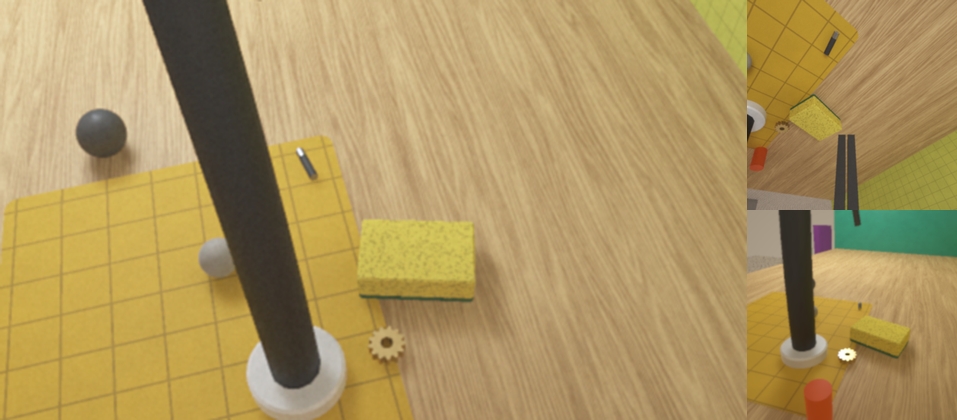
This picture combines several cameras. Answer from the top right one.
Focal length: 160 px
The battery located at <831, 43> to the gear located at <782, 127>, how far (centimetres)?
24.4 cm.
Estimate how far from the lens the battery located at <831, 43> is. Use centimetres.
28.6 cm.
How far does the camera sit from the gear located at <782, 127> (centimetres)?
40.2 cm.
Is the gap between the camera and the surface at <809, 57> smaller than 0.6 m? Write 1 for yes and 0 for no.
1
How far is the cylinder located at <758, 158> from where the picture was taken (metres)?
0.429 m.
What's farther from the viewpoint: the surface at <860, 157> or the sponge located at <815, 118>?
The surface at <860, 157>.
